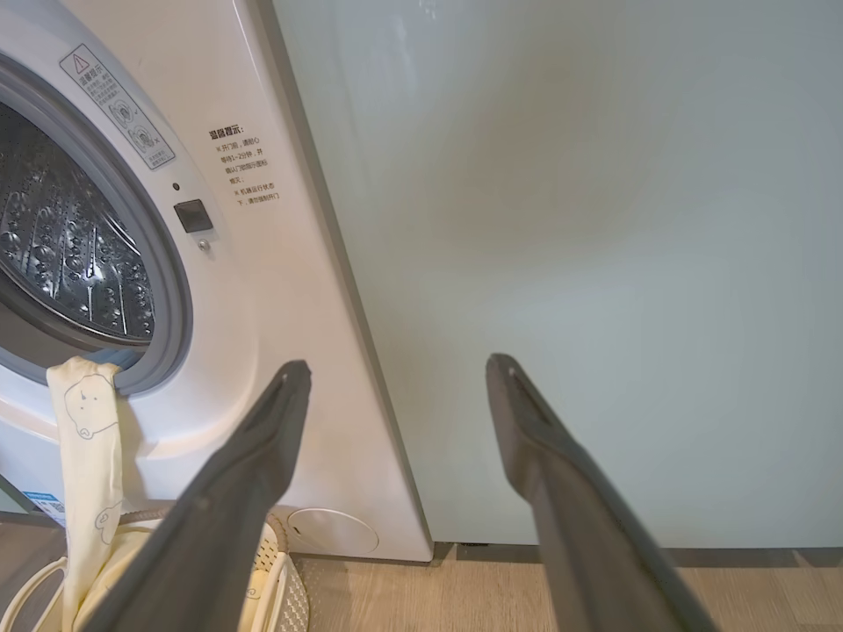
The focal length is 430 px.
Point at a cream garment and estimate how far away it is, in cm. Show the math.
Pixel: (82, 393)
Edge pixels: (65, 494), (122, 493)
Apparent size = √((122 - 65)² + (494 - 493)²) = 57 px
Actual size ≈ 6.6 cm
Depth = focal length × actual size / apparent size = 430 × 6.6 / 57 = 49.8 cm
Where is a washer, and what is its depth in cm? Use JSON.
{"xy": [82, 203], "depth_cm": 41.9}
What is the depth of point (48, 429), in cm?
52.6
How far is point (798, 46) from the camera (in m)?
0.188
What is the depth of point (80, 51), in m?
0.264
